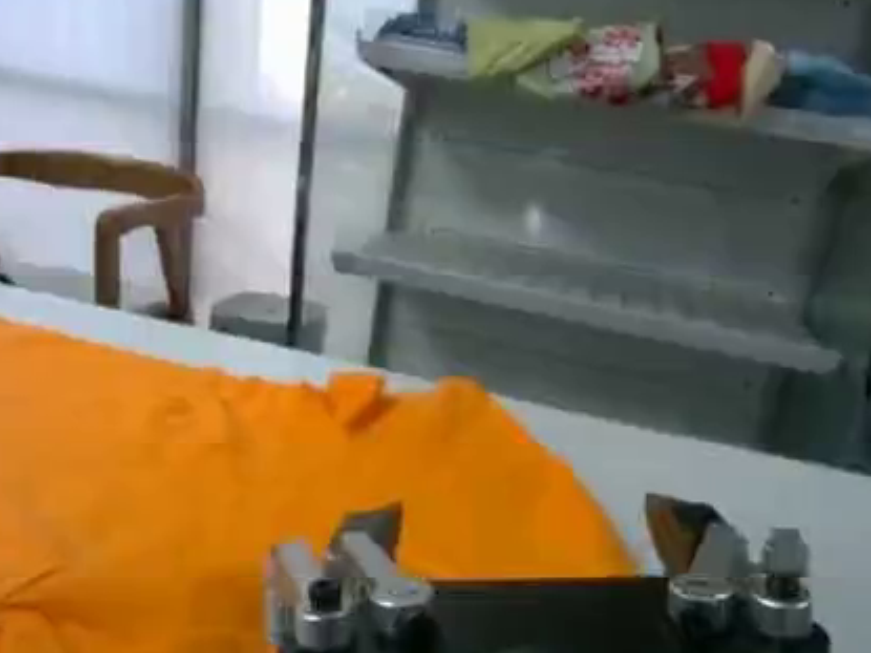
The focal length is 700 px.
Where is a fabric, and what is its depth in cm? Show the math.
Position in the image: (513, 43)
Endpoints: (469, 47), (565, 47)
Apparent span = 565 − 469 = 96 px
True span ≈ 15.8 cm
Distance = focal length × true span / apparent span = 700 × 15.8 / 96 = 115.2 cm
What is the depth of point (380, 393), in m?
0.489
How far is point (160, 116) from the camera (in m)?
1.903
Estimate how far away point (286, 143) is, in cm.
184.2
